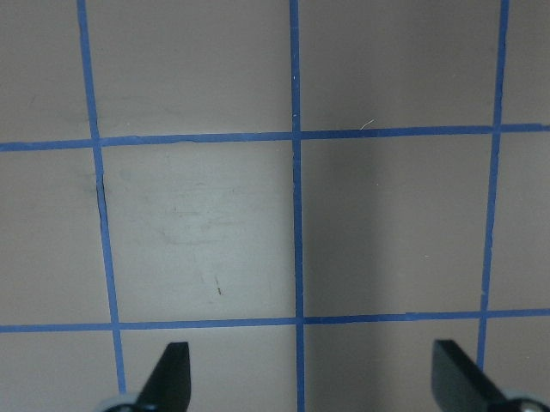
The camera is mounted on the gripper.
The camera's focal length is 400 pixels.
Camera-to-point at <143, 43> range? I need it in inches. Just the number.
18.2

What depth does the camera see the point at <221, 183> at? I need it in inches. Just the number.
19.3

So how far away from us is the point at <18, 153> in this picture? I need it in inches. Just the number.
19.0

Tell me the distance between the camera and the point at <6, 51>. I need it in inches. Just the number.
18.2

